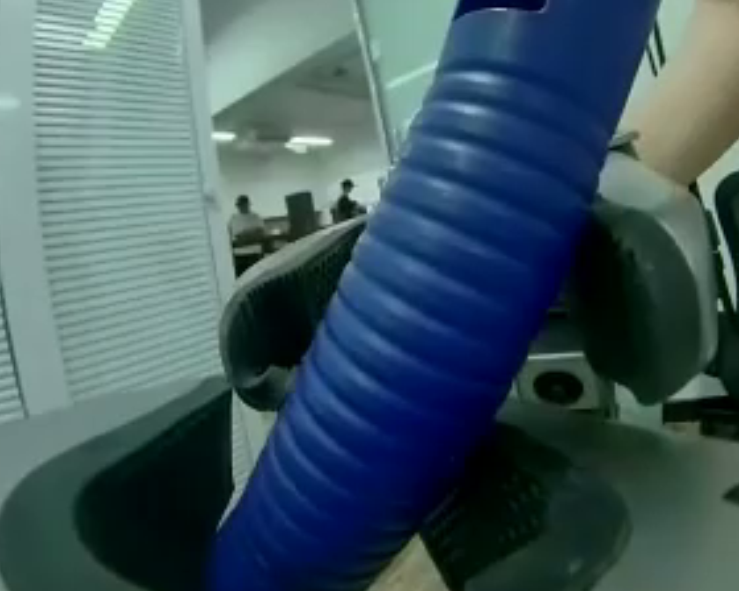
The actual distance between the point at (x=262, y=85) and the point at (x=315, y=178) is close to 197.9cm.
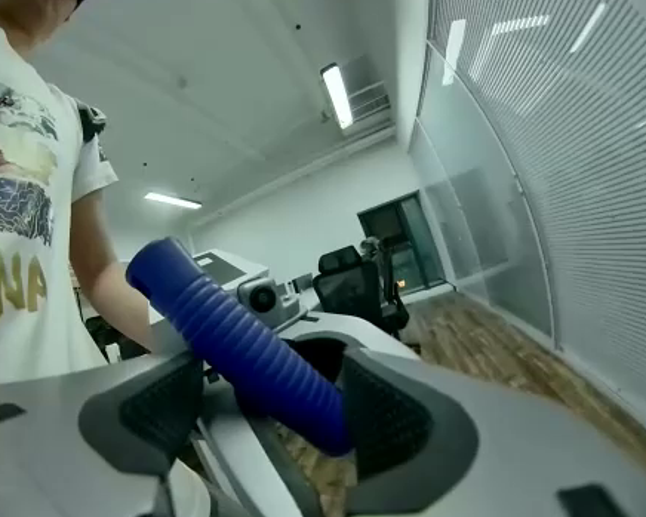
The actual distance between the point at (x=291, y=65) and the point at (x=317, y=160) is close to 183.6cm.
